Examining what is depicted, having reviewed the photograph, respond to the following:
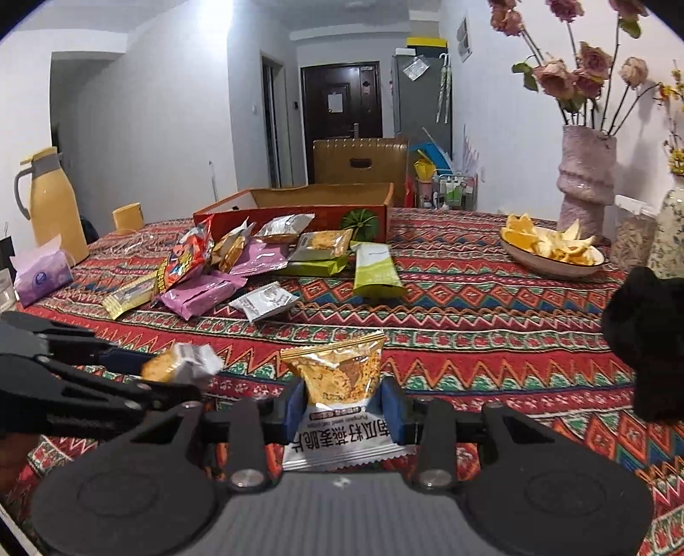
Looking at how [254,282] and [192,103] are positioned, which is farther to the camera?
[192,103]

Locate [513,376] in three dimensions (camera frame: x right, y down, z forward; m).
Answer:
(0.136, 0.075, 0.217)

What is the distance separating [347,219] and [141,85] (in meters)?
3.512

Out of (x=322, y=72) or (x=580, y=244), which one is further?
(x=322, y=72)

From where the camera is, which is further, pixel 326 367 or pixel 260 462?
pixel 326 367

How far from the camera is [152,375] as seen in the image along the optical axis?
0.177 m

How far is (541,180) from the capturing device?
3.109ft

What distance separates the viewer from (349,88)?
13.793ft

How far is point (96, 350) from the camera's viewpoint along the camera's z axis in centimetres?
17.4

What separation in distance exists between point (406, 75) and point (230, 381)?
3.170 metres

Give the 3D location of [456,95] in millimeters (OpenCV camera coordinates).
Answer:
(1000, -1649, 2377)

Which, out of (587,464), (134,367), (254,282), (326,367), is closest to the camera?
(587,464)

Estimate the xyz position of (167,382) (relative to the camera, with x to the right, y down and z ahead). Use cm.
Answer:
(-11.2, 6.4, 17.4)

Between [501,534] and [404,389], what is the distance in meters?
0.189

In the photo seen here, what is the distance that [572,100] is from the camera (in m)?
0.395

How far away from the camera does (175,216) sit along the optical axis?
9.921 ft

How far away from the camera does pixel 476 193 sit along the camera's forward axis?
6.314ft

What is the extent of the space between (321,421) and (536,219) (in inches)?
29.48

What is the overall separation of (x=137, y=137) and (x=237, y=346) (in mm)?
3583

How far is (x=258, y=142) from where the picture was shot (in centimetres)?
320.8

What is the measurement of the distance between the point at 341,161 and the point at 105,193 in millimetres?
3413

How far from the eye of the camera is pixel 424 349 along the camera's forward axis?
259 mm

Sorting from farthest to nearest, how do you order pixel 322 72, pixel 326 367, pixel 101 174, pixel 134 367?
1. pixel 322 72
2. pixel 101 174
3. pixel 134 367
4. pixel 326 367
